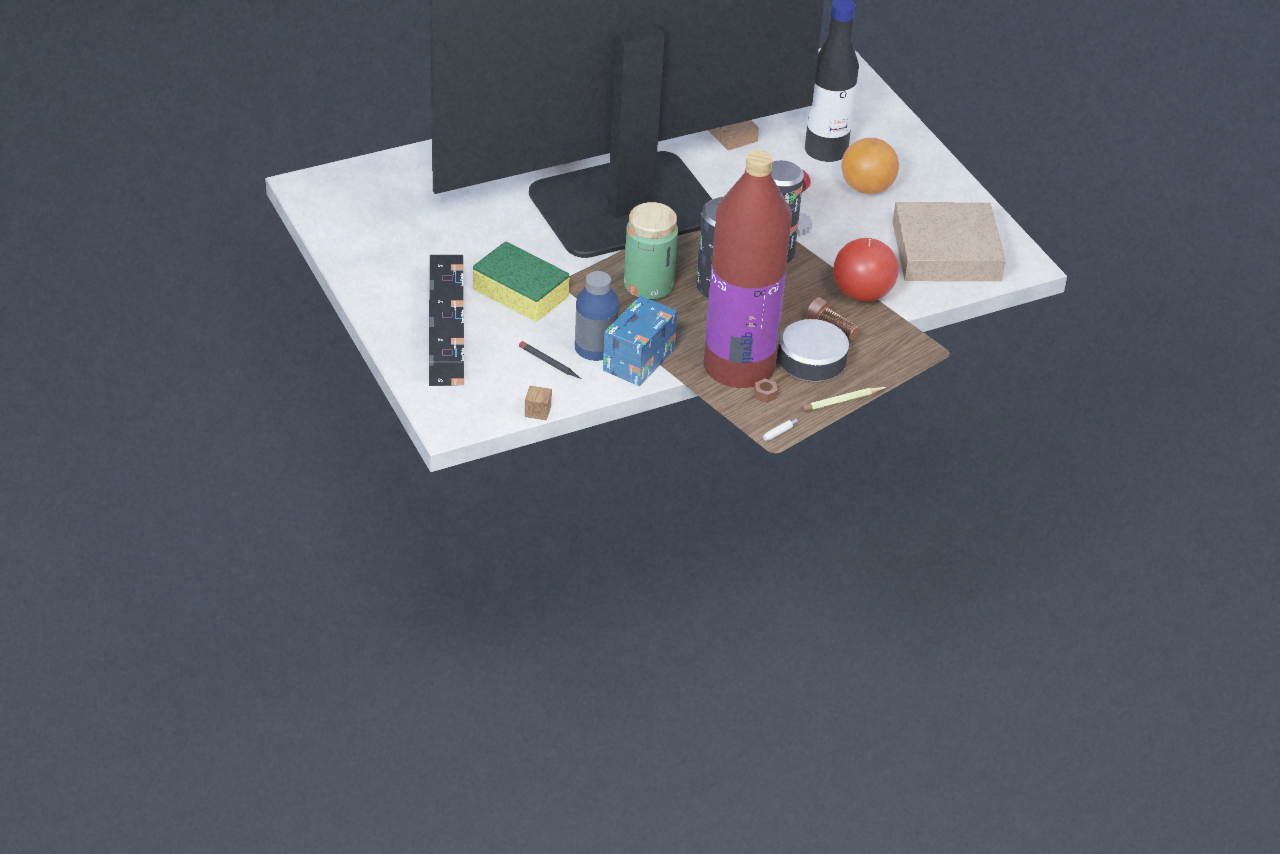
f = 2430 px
### Of pixel column 683, row 636 and the bolt at column 832, row 317, which has the smaller depth?
The bolt at column 832, row 317.

### What's the z-distance of pixel column 673, row 202 from the camera?
Approx. 3.20 meters.

### is the camera less than 1.6 meters away from the bottle at column 594, row 315
Reply YES or NO.
NO.

### Between the bolt at column 832, row 317 and the bottle at column 594, row 315, what's the distance?
Approx. 0.31 meters.

